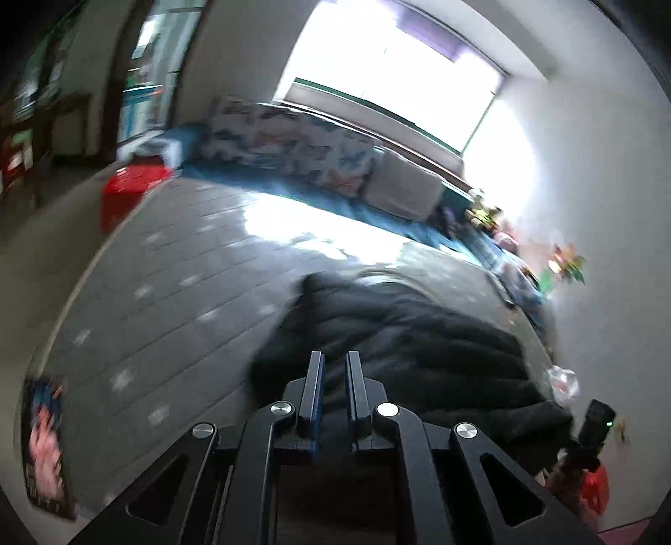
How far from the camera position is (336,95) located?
216.3 centimetres

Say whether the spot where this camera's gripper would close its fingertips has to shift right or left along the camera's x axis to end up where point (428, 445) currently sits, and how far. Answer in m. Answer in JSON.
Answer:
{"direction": "right", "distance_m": 0.027}

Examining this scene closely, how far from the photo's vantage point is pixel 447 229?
7.025 ft

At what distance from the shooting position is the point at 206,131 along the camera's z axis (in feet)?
4.931

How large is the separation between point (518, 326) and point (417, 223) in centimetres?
152.1

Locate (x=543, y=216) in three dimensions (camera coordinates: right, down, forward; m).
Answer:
(1.826, -0.639, 1.607)

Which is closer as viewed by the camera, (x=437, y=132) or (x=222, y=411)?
(x=222, y=411)

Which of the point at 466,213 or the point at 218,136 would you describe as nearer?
the point at 218,136

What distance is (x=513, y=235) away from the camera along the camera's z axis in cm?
193.9

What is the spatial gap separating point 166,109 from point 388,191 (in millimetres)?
2216

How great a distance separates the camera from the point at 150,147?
3.361 feet

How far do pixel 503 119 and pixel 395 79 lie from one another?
137.4 cm

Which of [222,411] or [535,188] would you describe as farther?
[535,188]

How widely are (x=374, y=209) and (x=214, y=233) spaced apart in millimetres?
1593

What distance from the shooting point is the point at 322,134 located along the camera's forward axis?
5.538 feet

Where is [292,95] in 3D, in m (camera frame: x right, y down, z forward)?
(-0.409, -1.997, 2.076)

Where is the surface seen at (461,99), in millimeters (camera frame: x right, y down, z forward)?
(1622, -2394, 2279)

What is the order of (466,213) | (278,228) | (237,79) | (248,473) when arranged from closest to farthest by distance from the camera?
(248,473)
(278,228)
(237,79)
(466,213)

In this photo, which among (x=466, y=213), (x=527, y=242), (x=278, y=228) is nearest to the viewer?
(x=278, y=228)

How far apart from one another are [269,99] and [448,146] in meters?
2.293

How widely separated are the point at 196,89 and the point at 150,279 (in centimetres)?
219.1

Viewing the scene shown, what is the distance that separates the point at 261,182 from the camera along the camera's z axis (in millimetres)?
1515

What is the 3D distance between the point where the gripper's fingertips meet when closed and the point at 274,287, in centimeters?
30.1

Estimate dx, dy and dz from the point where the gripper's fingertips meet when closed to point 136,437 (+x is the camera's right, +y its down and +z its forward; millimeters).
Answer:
(-202, 117, 44)

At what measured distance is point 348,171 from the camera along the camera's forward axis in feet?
6.104

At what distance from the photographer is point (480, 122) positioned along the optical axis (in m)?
2.453

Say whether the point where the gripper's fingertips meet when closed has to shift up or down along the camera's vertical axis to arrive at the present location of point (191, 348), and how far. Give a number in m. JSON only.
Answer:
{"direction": "down", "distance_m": 0.038}
